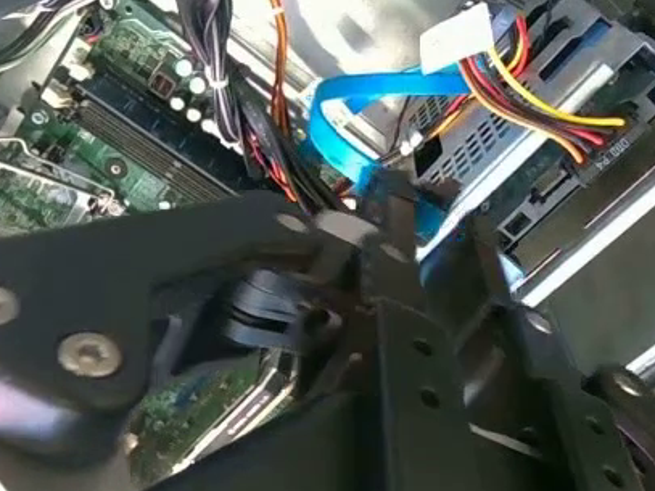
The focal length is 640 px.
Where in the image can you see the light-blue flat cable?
(327, 134)

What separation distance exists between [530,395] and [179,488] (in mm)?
57

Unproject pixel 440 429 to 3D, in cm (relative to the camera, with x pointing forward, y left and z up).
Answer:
(7.5, -1.4, -2.2)

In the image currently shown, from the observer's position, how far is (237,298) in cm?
10.3

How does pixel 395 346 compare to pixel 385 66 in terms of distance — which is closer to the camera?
pixel 395 346

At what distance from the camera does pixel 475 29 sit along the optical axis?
17.9 cm

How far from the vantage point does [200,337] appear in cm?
10.0

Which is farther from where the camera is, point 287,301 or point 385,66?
point 385,66

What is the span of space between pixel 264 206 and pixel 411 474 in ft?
0.190

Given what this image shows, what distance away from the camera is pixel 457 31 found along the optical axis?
18.3cm

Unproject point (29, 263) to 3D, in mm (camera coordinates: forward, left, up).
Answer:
(78, 35, -2)

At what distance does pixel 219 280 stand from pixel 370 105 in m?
0.254

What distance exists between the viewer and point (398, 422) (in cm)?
7.3

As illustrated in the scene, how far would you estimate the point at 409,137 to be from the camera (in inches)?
10.76

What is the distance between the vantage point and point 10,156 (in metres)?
0.330

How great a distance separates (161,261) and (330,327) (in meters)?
0.034

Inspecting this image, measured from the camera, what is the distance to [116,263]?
0.278ft

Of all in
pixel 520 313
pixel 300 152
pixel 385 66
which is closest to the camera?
pixel 520 313
